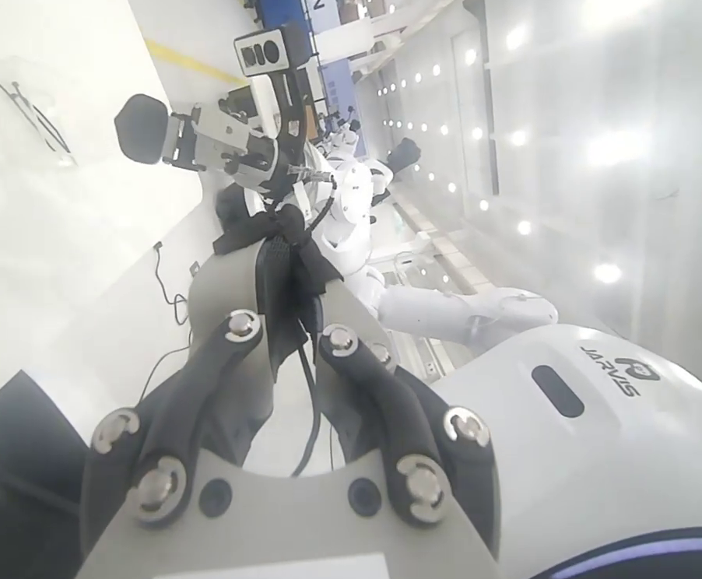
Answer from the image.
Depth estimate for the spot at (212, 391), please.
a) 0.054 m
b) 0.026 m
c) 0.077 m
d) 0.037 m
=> c
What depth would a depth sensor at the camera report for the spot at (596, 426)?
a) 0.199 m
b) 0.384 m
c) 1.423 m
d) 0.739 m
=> b
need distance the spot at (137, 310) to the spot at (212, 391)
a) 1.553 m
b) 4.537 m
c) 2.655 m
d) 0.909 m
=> a
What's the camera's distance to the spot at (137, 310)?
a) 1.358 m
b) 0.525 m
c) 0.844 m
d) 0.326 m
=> a
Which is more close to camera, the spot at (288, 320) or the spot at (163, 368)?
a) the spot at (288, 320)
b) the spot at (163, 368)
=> a
